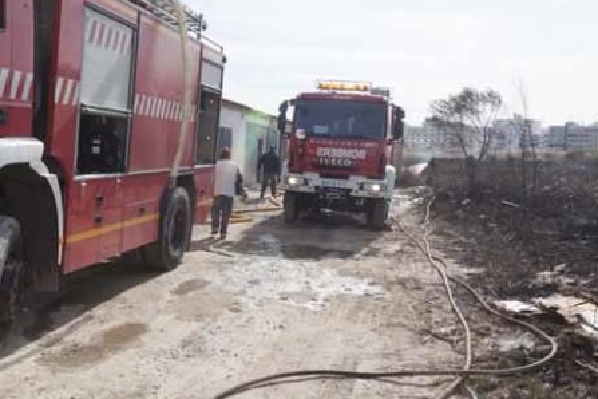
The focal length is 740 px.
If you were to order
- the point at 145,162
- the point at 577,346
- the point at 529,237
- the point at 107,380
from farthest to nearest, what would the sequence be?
the point at 529,237 → the point at 145,162 → the point at 577,346 → the point at 107,380

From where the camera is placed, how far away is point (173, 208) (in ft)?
30.3

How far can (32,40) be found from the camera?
538 cm

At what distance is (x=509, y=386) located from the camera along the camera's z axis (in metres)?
5.73

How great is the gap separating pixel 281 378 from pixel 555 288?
500 centimetres

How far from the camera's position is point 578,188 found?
19.9 m

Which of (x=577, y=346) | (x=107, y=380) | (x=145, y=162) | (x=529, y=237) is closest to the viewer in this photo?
(x=107, y=380)

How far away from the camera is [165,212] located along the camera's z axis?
8998 millimetres

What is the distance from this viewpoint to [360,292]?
9029 millimetres

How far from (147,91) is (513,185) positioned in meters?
15.9

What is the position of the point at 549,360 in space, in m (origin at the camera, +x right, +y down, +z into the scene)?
(1.96, 1.28, 6.18)

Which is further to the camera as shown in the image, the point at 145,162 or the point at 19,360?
the point at 145,162

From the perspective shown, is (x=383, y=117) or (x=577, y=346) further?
(x=383, y=117)

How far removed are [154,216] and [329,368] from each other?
3555mm

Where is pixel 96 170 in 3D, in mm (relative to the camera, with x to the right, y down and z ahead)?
(-1874, -266, 6717)

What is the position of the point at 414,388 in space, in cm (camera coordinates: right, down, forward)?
(82, 137, 554)

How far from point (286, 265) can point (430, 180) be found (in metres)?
25.1

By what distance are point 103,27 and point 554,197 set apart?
14522 mm

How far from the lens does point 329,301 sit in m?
8.33

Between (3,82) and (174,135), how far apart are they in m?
4.09

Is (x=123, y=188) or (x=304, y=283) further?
(x=304, y=283)

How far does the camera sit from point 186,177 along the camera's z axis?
32.2ft

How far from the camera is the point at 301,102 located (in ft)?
49.2
